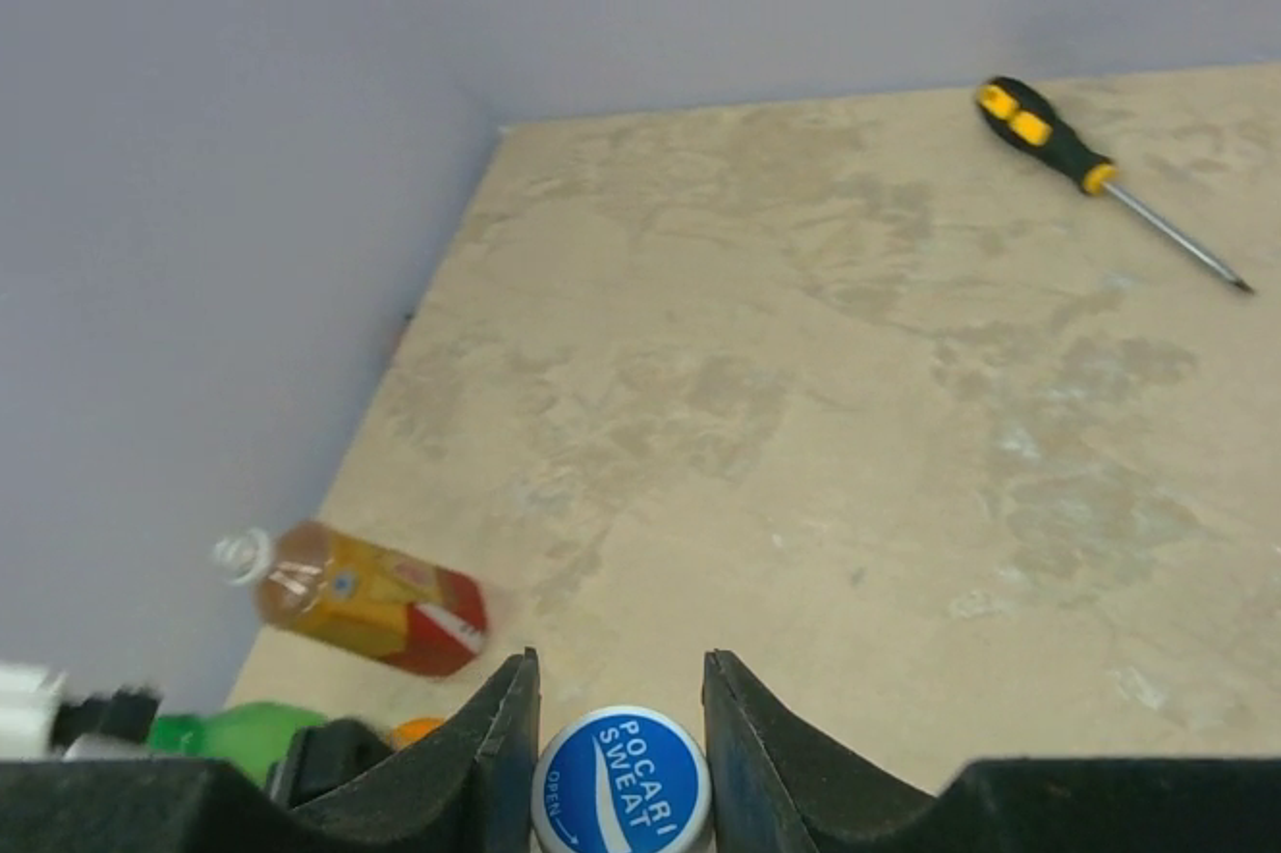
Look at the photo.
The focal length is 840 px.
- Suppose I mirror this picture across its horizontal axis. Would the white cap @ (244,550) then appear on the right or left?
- Left
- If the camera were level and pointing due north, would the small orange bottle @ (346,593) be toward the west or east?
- West
